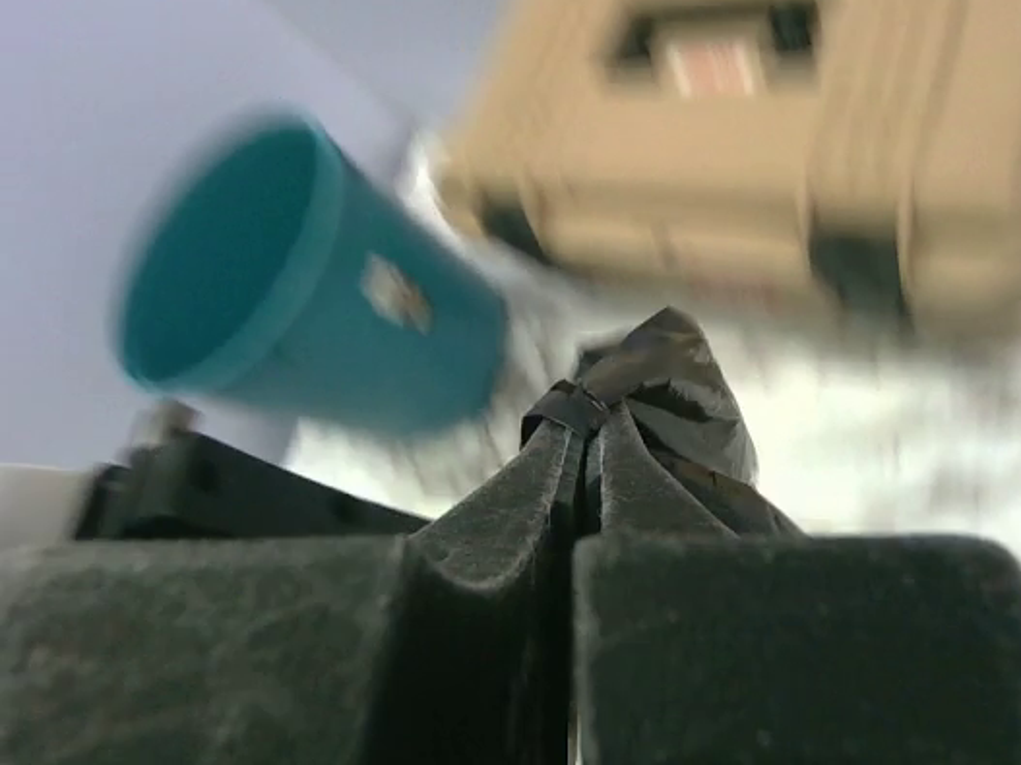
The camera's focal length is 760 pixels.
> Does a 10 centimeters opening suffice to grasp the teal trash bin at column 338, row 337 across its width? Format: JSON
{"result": false}
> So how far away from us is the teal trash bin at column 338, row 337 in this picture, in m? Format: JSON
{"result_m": 0.567}
